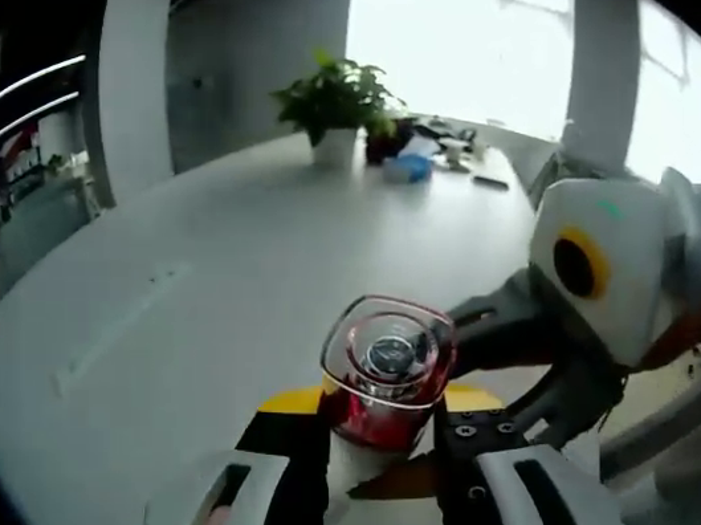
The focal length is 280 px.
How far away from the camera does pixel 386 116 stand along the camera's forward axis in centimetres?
77.8

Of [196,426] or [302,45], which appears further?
[302,45]

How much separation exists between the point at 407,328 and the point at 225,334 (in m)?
0.262

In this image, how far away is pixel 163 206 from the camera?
0.620m

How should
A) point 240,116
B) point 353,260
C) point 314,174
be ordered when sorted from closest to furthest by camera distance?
point 353,260 → point 314,174 → point 240,116

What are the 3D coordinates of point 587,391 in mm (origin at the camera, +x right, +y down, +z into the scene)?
(98, 54, 76)

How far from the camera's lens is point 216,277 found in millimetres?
377

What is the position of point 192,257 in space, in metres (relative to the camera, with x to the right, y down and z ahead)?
(-0.265, -0.009, 0.419)

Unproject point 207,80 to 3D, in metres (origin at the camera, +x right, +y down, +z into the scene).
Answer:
(-1.455, -1.796, 2.088)

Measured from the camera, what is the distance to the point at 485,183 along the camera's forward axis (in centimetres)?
78.4

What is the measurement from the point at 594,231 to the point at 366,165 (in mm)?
862

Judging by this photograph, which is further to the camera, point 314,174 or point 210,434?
point 314,174

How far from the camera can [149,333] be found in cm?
28.0

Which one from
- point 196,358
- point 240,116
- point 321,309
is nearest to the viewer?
point 196,358

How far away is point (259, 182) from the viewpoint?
2.398ft

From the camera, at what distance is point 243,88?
2.125m

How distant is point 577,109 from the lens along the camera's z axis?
1.293 meters

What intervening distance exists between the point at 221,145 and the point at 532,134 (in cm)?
282.5

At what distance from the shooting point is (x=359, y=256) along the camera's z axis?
426 mm

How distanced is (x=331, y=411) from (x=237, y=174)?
0.863m

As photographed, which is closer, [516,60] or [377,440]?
[377,440]

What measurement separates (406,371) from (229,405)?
0.703 feet

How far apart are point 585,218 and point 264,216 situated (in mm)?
543
